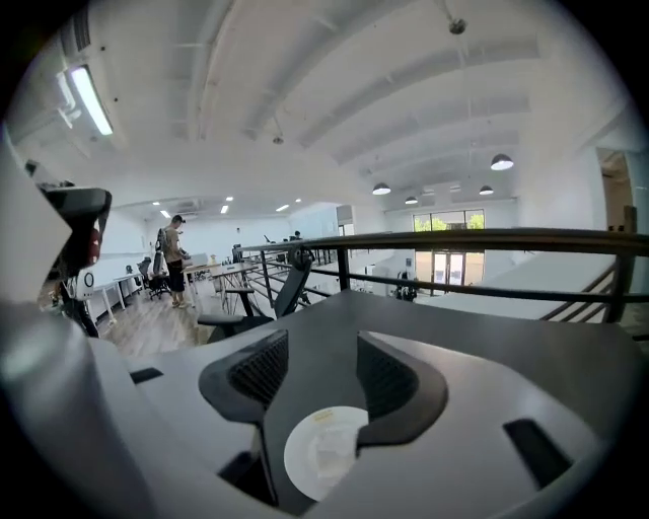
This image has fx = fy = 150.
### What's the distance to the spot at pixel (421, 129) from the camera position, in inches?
117.3 inches, roughly.

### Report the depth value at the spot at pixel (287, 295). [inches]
The camera is 37.5 inches from the spot at pixel (287, 295).

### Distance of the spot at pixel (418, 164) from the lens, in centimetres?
Maybe 474.1 centimetres.

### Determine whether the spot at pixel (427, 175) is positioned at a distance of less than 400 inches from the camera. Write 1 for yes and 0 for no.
1

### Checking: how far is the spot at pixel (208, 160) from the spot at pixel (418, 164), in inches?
Best guess: 260.2 inches.

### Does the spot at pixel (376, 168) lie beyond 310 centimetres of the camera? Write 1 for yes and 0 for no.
1

